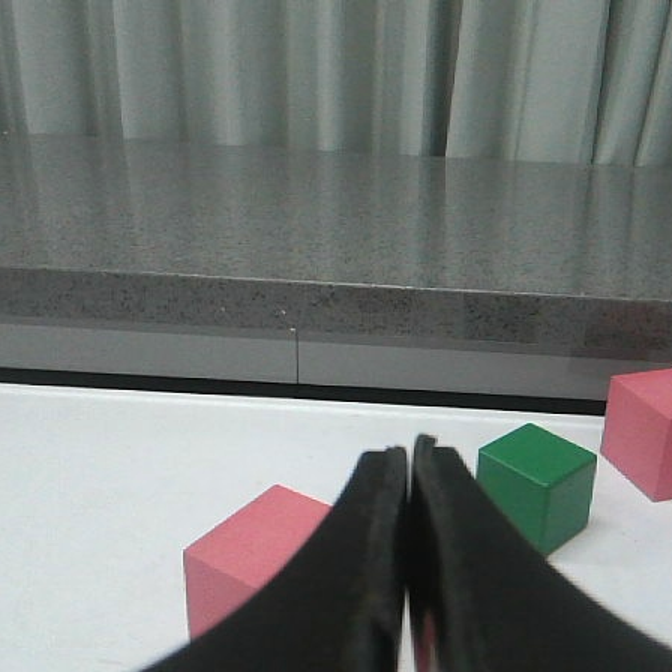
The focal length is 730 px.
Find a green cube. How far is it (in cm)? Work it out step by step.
Position in the image: (534, 473)
Edges: (507, 435), (586, 526)
Span in the image = sqrt((586 - 507)^2 + (526 - 435)^2) = 121 px
Physical span: about 6.9 cm
Depth = focal length * physical span / span in the image = 730 * 6.9 / 121 = 41.6 cm
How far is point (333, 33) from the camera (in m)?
1.081
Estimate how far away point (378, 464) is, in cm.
11.7
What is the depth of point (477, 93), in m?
1.116
